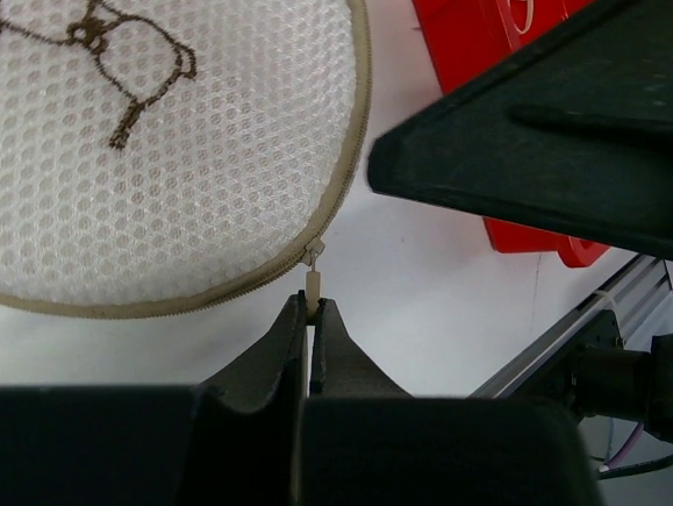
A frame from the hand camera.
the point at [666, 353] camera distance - 36.5 cm
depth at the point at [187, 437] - 3.4 cm
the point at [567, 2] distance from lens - 50.1 cm
